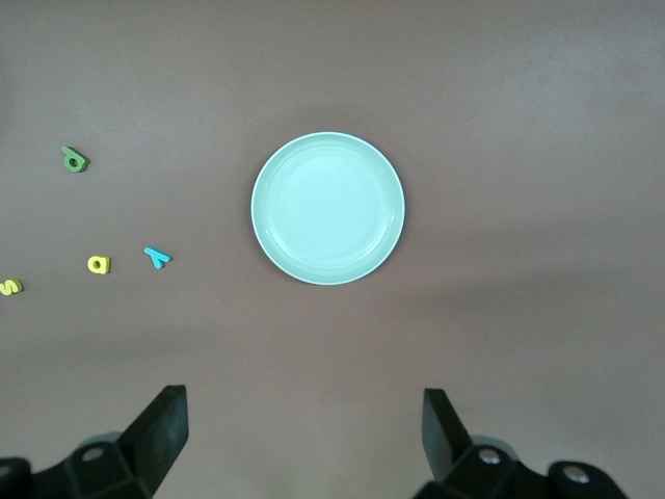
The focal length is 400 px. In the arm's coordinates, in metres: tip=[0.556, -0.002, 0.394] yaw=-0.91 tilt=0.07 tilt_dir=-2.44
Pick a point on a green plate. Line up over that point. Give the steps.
Green plate: at (327, 208)
Where the gripper would land: (323, 243)
Offset right in the image ≈ 0.006 m
Offset up in the image ≈ 0.047 m
Image right, in the arm's axes = (cos(yaw), sin(yaw)) = (cos(-0.91), sin(-0.91)) = (0.614, -0.790)
Image up, in the arm's axes = (-sin(yaw), cos(yaw)) = (0.790, 0.614)
Move = offset right * image right + offset up * image up = 0.006 * (0.614, -0.790) + 0.047 * (0.790, 0.614) = (0.041, 0.024) m
Goal = tip + move = (0.556, -0.002) + (0.041, 0.024) = (0.597, 0.022) m
Distance to move = sqrt(0.041^2 + 0.024^2) = 0.048 m
Lined up before moving (within 0.02 m)? 0.048 >= 0.02, so no
